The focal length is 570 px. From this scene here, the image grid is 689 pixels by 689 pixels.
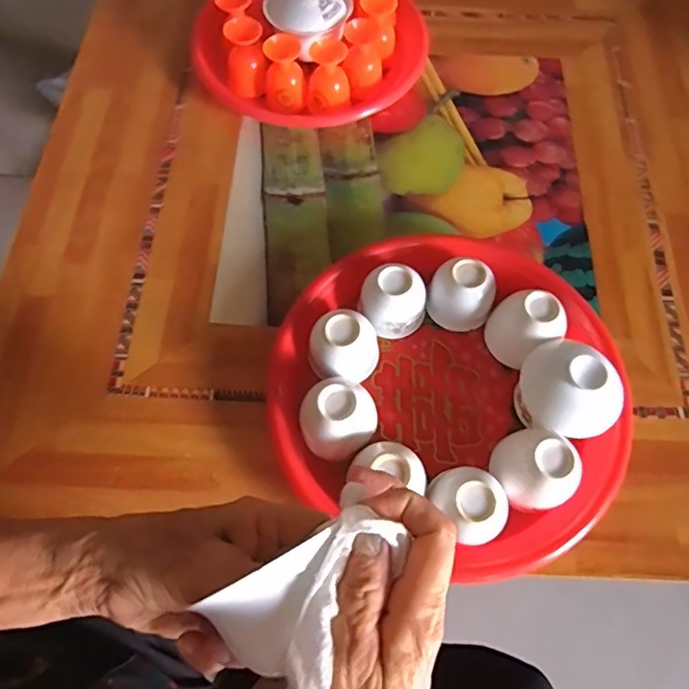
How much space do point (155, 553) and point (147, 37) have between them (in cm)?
55.2

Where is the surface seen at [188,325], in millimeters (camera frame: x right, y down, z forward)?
(-127, -15, 459)

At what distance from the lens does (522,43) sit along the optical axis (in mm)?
594

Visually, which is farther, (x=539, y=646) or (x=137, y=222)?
(x=539, y=646)

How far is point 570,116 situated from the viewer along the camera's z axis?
1.815 feet

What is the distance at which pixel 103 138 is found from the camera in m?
0.533

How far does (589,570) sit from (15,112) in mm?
1141

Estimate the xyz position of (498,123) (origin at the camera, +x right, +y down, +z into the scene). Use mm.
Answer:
(150, -216, 552)

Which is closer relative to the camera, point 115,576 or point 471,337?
point 115,576

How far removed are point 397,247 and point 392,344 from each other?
0.078 m

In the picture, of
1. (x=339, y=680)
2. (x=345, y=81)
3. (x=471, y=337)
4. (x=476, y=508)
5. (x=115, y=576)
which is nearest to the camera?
(x=339, y=680)

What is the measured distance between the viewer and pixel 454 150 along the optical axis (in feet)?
1.770

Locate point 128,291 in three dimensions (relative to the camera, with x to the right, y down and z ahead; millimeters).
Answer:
(-178, -44, 468)

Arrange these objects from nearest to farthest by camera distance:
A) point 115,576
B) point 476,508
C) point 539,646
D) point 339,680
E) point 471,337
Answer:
1. point 339,680
2. point 115,576
3. point 476,508
4. point 471,337
5. point 539,646

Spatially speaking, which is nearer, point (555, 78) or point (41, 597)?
point (41, 597)

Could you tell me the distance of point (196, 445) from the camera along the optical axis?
1.372 feet

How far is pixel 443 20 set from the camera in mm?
614

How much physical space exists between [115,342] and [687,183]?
20.46 inches

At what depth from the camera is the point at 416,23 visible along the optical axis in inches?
21.50

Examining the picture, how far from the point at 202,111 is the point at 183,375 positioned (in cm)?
27.7

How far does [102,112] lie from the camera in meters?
0.550

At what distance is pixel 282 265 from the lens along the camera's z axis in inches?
18.82

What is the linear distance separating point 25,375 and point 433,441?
12.43 inches
